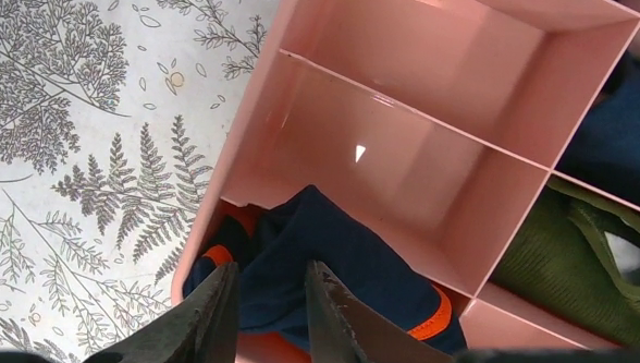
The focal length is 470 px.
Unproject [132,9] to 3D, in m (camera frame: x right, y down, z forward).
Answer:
(-0.099, -0.090, 0.244)

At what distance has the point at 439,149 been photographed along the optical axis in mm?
257

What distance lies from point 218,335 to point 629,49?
0.661 feet

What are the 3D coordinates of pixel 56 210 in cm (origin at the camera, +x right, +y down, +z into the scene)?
(-15.8, 1.7, 26.6)

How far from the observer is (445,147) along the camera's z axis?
257 millimetres

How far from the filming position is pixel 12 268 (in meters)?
0.274

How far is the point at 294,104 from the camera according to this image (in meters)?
0.251

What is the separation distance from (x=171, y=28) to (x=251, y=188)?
0.334 ft

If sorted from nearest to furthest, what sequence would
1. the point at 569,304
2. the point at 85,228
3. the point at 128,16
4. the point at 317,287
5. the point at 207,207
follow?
1. the point at 317,287
2. the point at 207,207
3. the point at 569,304
4. the point at 128,16
5. the point at 85,228

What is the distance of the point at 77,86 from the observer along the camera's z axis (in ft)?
0.825

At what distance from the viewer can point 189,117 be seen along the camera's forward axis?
255mm

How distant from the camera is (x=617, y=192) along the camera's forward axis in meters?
0.219

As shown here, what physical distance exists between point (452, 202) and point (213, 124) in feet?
0.445

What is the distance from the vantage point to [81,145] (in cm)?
25.8

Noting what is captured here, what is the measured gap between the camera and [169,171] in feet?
0.856

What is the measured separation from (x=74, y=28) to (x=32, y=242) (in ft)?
0.425

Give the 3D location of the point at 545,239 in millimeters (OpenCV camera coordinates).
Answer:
(98, 26, 213)

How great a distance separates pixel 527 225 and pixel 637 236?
0.138 ft

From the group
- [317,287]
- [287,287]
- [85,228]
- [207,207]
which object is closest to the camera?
[317,287]

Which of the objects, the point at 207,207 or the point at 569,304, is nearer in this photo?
the point at 207,207

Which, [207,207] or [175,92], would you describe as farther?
[175,92]

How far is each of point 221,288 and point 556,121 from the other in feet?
0.509
